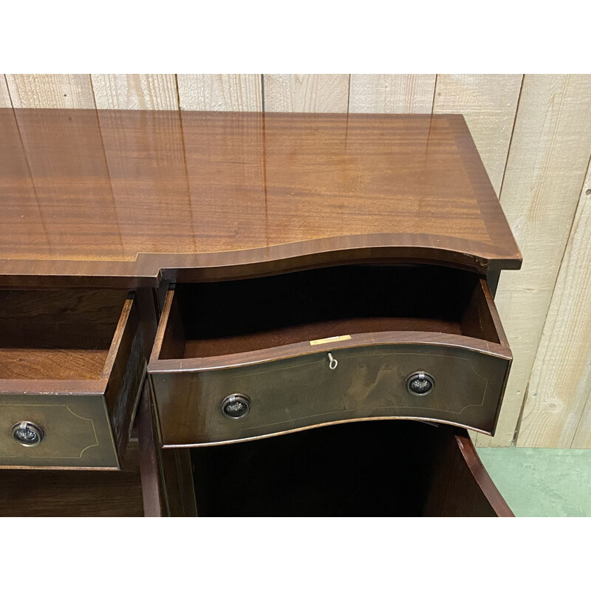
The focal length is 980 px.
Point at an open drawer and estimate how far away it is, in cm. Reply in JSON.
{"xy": [326, 351], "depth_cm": 112.6}
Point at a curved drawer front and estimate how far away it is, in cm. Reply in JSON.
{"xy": [332, 391], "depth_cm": 117.0}
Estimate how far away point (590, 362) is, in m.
1.753
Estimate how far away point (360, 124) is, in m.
1.424
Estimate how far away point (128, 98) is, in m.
1.476
